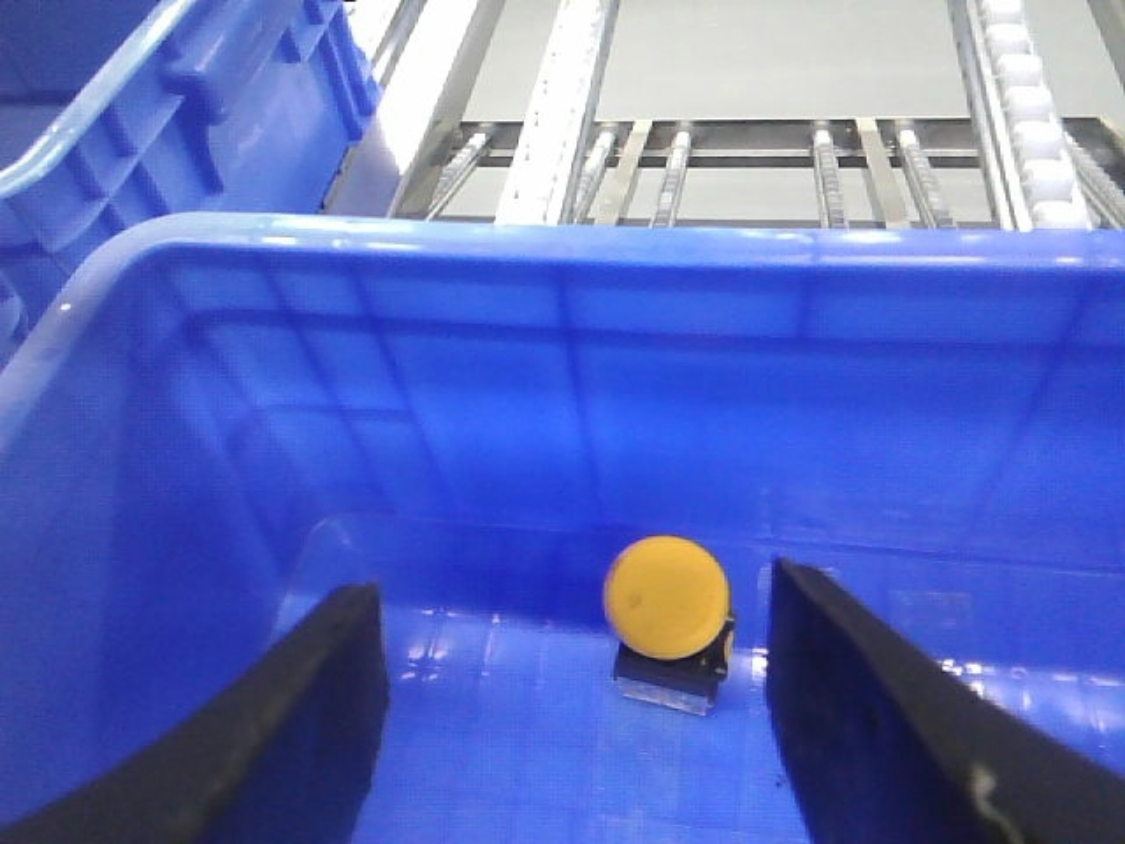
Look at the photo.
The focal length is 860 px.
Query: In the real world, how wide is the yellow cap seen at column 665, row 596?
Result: Approx. 0.038 m.
